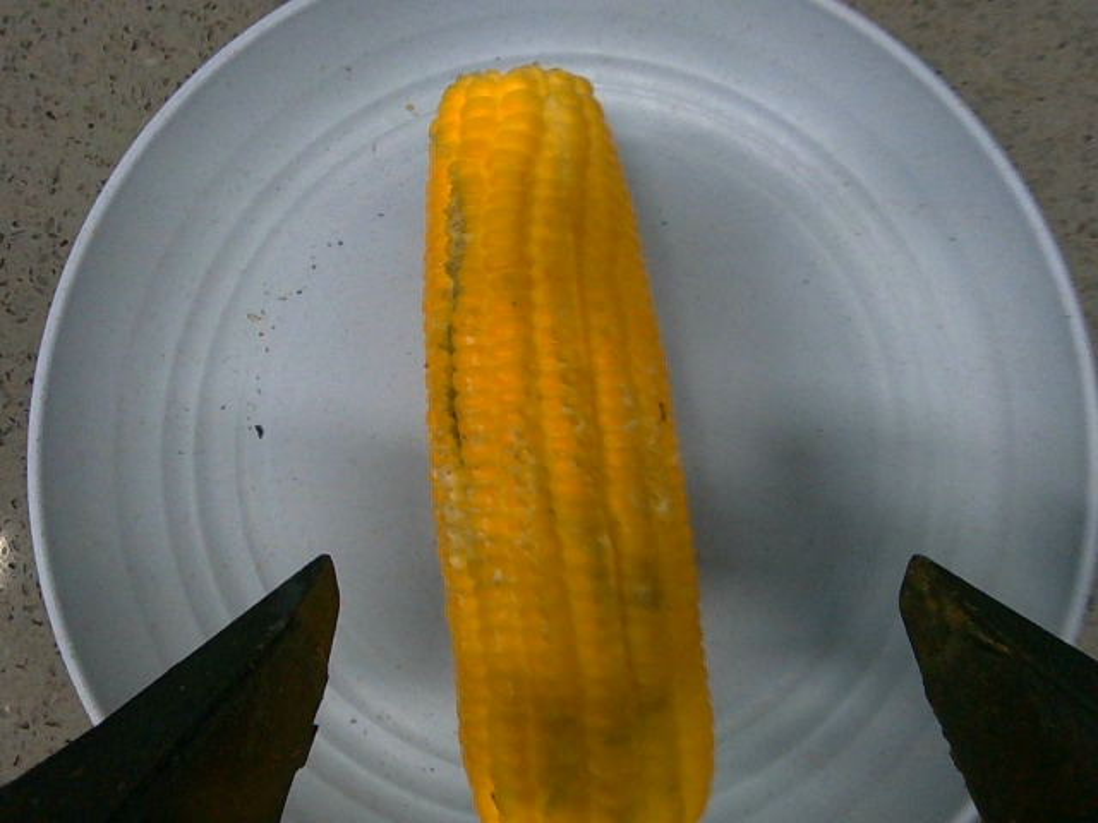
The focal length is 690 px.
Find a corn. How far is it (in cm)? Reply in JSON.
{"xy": [567, 549], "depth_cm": 11.4}
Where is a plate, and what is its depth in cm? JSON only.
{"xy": [870, 318], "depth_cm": 16.3}
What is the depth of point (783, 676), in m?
0.16
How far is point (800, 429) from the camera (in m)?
0.16
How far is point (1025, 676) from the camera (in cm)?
7.7
